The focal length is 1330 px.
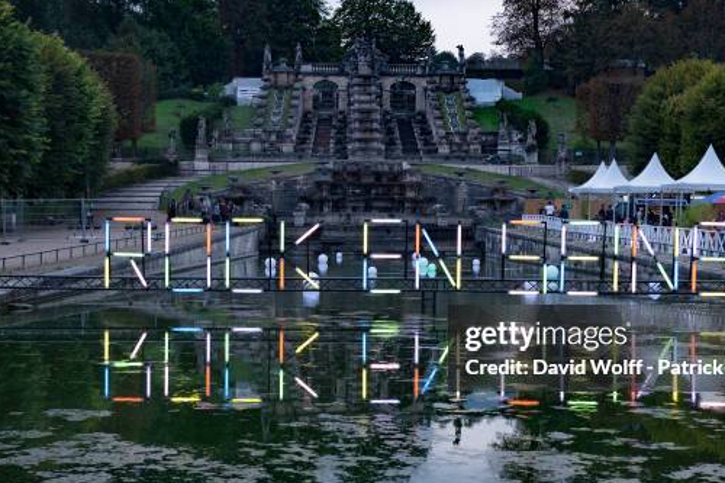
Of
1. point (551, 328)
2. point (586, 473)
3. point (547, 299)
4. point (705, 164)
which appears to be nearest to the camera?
point (586, 473)

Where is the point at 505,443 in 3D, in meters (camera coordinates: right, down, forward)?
(2.09, 2.95, 19.46)

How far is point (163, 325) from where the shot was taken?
34.5m

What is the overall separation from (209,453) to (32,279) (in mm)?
22604

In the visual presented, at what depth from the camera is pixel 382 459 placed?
1837cm

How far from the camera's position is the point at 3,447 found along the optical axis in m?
19.0

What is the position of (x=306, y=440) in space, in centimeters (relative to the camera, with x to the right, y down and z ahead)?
(-82, 292, 1956)

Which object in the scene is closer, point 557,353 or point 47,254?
point 557,353

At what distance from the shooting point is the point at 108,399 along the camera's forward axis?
75.3 feet

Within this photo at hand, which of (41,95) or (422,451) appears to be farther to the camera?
(41,95)

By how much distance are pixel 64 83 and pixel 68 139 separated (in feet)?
12.3

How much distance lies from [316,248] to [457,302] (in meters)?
36.5

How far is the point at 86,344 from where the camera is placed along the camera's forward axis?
99.5 feet

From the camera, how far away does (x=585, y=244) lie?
62.9 m

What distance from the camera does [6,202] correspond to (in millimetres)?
55076

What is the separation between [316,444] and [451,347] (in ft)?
37.3

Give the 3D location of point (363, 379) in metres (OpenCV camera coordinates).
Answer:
(0.01, 2.61, 25.23)

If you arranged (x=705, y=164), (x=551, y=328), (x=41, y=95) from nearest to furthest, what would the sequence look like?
(x=551, y=328), (x=705, y=164), (x=41, y=95)

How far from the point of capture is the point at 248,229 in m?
70.9

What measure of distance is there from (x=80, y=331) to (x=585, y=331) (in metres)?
12.7

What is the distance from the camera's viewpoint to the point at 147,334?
106ft

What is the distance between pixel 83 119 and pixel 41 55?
5.28 metres

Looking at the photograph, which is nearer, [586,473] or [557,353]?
[586,473]
